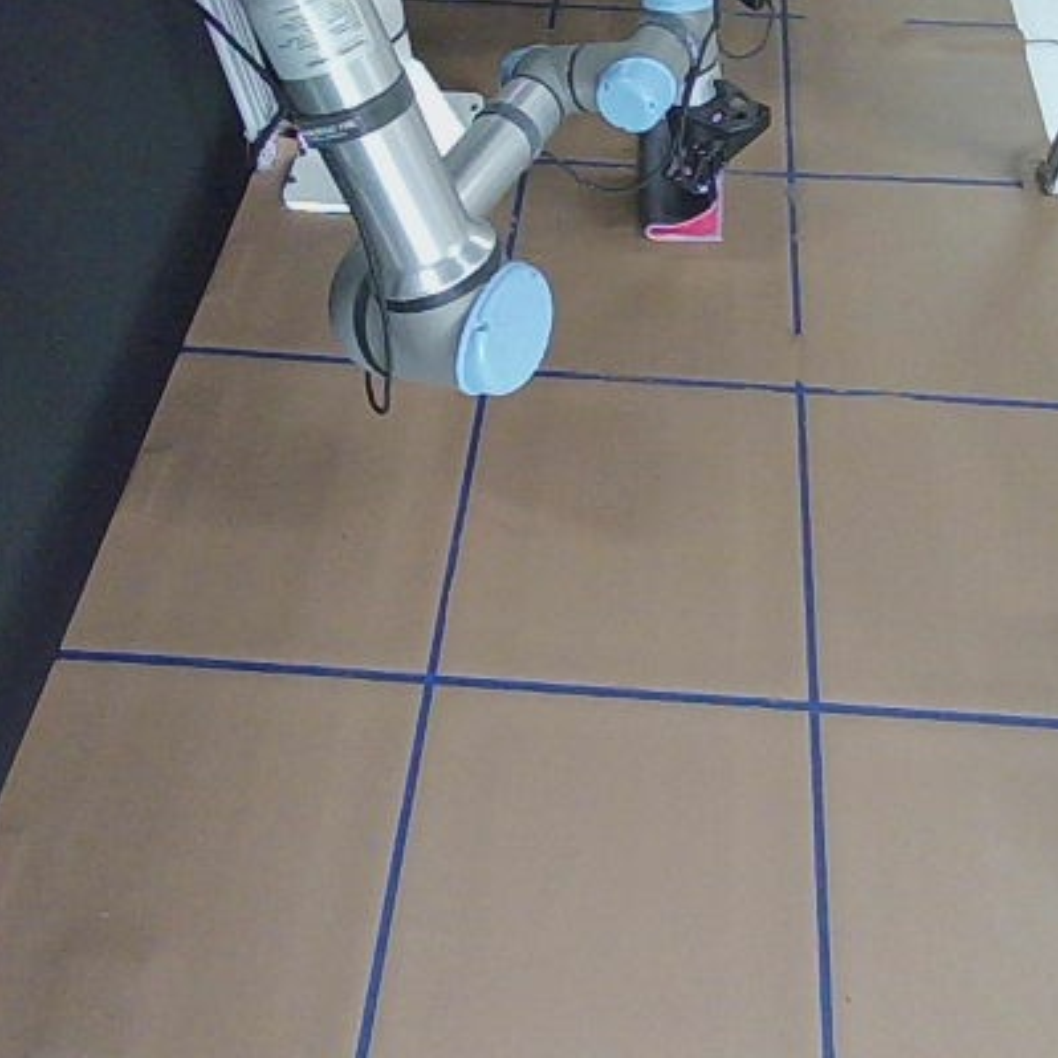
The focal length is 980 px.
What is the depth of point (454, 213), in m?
0.785
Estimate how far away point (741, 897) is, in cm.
90.7
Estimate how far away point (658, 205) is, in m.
1.400
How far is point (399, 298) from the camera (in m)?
0.798
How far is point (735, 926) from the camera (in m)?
0.890
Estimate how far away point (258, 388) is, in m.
1.233
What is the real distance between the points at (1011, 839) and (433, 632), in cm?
60.8
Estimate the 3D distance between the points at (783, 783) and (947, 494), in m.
0.397
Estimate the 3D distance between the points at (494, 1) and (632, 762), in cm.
131.0
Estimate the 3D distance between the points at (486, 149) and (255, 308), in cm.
46.2
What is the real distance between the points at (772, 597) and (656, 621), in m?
0.131
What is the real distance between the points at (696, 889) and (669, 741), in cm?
13.6
